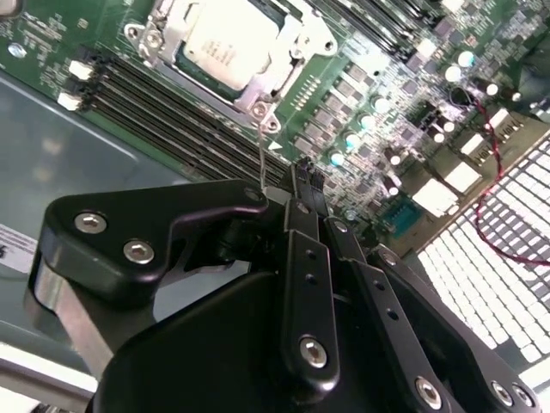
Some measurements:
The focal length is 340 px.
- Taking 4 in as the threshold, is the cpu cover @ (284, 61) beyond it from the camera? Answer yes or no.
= yes
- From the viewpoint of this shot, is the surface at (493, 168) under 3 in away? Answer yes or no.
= no
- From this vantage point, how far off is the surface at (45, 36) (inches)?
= 7.5
